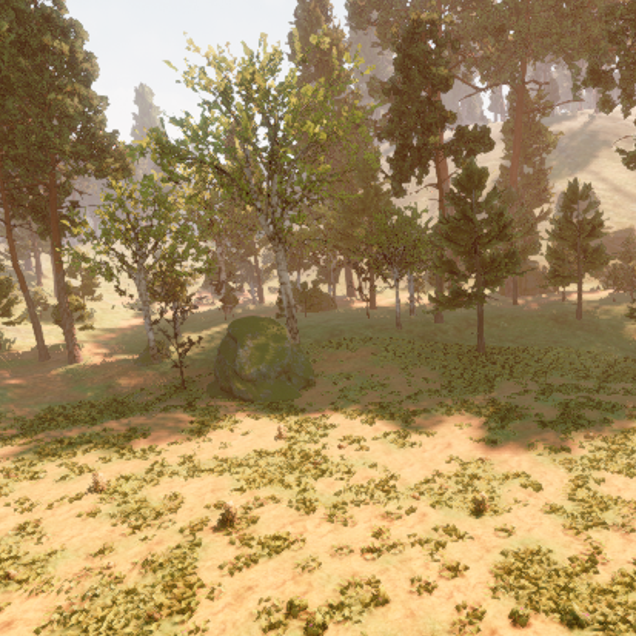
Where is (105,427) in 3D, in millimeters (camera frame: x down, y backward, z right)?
(6039, -28477, -11348)

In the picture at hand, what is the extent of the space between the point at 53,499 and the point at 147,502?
154 inches

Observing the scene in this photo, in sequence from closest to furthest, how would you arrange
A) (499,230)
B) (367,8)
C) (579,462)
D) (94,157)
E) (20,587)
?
(20,587), (579,462), (499,230), (94,157), (367,8)

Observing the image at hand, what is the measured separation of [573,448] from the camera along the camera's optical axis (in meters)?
21.1

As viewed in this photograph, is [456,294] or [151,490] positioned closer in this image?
[151,490]

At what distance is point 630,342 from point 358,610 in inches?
1302

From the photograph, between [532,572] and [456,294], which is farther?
[456,294]

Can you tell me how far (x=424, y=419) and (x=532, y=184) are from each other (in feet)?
132

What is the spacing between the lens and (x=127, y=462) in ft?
77.2

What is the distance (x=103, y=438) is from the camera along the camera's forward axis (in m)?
26.9

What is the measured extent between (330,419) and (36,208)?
3178 centimetres

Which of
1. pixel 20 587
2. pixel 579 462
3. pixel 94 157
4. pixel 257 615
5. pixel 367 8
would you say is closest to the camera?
pixel 257 615

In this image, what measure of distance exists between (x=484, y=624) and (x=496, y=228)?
26571mm

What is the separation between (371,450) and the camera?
23284 millimetres

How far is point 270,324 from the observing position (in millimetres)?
37069

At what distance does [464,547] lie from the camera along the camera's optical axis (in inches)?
591

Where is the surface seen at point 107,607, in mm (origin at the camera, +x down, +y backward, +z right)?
(7782, -13788, -5532)

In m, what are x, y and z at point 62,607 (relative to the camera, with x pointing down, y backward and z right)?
(7.85, -14.06, -6.77)

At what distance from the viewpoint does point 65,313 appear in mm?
43896

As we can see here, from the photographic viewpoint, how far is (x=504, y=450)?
21956 millimetres

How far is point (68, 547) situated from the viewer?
1698cm

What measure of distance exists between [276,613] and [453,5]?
63.0 metres

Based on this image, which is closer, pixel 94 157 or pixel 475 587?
pixel 475 587
